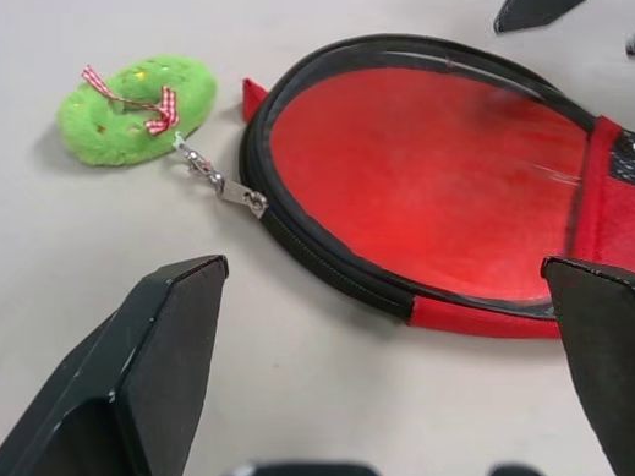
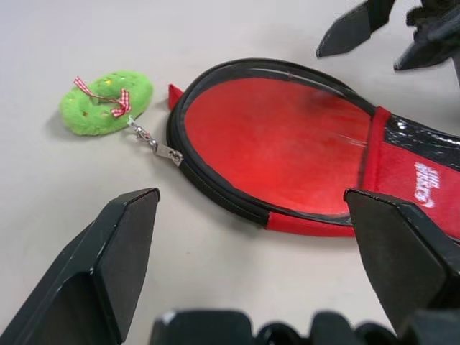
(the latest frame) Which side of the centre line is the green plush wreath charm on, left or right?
left
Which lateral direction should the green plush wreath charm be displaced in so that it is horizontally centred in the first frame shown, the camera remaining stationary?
right
